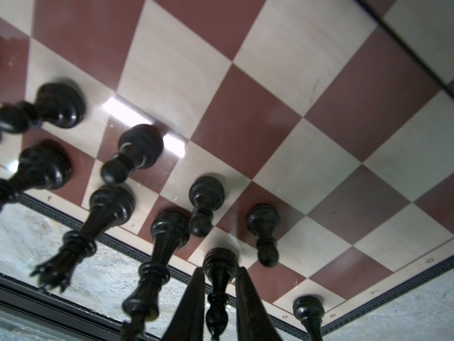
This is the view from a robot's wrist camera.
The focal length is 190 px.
The gripper, to aim squarely at the small black pawn located at (140, 141), must move in the image up.
The separation between the fingertips and the slim black plastic chessman located at (112, 200) measures 0.06 m.
From the viewpoint of this photo, the small black pawn located at (140, 141) is 0.07 m away.
The lateral shift required before the jaws line up with the small black pawn located at (140, 141) is 0.03 m to the left.
